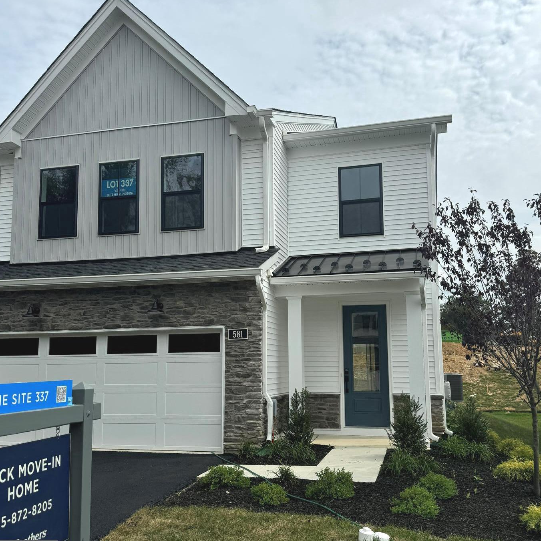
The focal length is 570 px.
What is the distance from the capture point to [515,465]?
7993 mm

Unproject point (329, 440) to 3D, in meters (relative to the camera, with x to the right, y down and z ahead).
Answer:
(1.14, 3.27, 10.99)

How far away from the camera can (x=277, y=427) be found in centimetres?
1036

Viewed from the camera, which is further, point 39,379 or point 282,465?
point 39,379

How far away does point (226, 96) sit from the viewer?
11.2 meters

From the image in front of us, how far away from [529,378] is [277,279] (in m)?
4.97

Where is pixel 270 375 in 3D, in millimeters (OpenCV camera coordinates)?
(0, 1905, 10385)

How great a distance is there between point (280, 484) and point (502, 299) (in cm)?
361

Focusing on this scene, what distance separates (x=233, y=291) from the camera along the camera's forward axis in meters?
10.1

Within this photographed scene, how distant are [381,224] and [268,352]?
12.5 ft

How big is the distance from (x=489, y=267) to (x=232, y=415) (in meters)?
5.09

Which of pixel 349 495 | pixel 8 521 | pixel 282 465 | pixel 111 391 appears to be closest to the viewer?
pixel 8 521

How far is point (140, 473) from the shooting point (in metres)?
8.36

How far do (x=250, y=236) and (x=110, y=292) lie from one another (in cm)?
289

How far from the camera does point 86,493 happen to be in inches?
132

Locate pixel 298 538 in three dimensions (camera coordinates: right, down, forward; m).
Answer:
(0.27, 2.54, 5.41)

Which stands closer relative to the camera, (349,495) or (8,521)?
(8,521)

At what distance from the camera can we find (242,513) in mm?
6158

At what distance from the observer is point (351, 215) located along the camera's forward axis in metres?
12.2

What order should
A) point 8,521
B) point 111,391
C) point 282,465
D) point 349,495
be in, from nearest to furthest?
1. point 8,521
2. point 349,495
3. point 282,465
4. point 111,391

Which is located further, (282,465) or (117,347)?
(117,347)

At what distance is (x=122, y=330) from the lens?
10.6 metres

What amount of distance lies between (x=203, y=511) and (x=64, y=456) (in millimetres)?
3388
